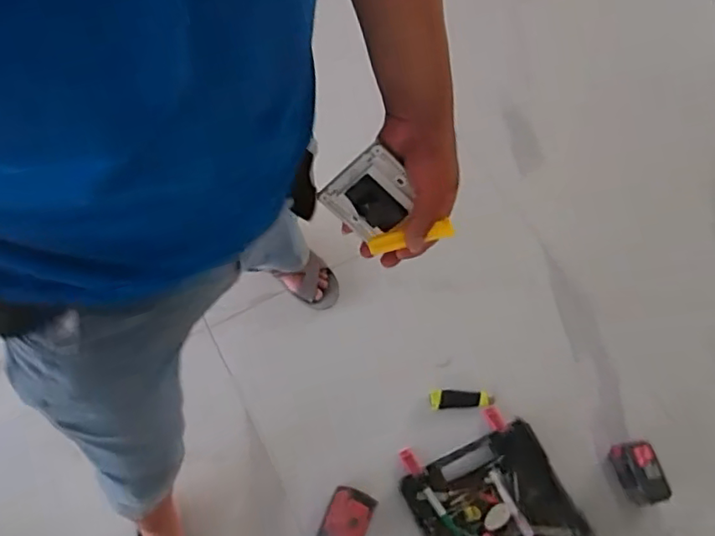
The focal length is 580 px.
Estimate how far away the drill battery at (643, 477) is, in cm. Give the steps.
Endpoints: (625, 442), (652, 505)
Real size ≈ 13.5 cm
Size in the image = √((652 - 625)² + (505 - 442)²) = 69 px
Distance = focal length · real size / size in the image = 580 · 13.5 / 69 = 113.5 cm
